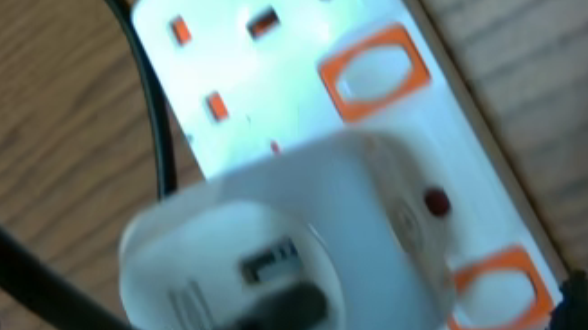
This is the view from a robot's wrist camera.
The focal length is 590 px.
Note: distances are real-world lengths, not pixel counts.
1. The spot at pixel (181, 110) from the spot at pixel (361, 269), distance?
0.072m.
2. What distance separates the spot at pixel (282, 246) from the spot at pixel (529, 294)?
0.056m.
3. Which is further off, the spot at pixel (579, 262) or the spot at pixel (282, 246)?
The spot at pixel (579, 262).
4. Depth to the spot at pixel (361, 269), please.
0.103m.
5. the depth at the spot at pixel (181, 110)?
0.153m.
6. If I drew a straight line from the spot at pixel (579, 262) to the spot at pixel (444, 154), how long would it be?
0.043m.
